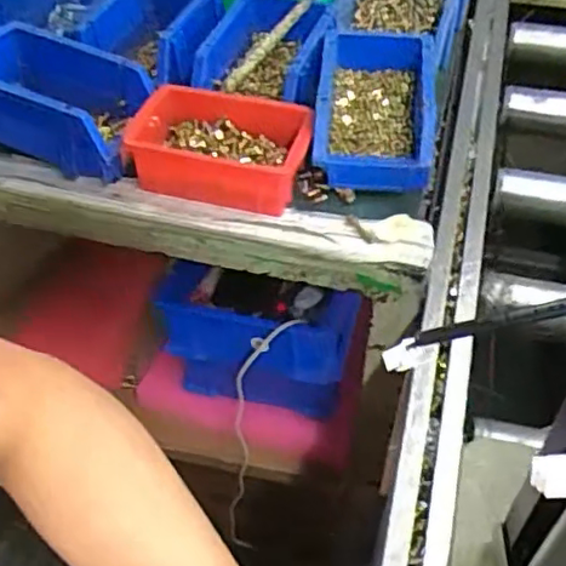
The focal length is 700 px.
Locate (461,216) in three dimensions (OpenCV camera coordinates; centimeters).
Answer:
(16.3, -6.1, 64.3)

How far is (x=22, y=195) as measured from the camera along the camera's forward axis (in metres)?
0.601

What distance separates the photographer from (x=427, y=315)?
0.561 metres

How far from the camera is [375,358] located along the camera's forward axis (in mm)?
638

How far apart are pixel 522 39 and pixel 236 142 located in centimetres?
44.9

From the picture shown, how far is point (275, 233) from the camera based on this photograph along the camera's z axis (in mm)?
575

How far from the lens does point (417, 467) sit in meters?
0.471

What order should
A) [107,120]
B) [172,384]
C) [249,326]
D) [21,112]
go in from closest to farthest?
[21,112] → [107,120] → [249,326] → [172,384]

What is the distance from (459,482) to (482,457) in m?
0.025

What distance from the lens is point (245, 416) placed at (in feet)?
2.739

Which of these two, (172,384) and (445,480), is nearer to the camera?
(445,480)

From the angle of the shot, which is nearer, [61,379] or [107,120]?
[61,379]

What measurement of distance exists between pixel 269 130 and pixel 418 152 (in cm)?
13.4

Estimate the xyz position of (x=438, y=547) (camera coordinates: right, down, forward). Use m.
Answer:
(0.098, 0.166, 0.437)

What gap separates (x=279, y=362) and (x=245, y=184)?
261 millimetres

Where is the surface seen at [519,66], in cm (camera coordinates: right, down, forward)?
(28.9, -26.6, 86.0)

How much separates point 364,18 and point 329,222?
11.28 inches

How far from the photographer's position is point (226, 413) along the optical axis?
0.845m

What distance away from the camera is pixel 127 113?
25.42 inches

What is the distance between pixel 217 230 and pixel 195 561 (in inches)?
11.62

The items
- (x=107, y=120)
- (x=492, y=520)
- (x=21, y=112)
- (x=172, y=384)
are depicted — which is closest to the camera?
(x=492, y=520)

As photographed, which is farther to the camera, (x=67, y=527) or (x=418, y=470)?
(x=418, y=470)

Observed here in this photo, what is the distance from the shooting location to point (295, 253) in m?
0.568
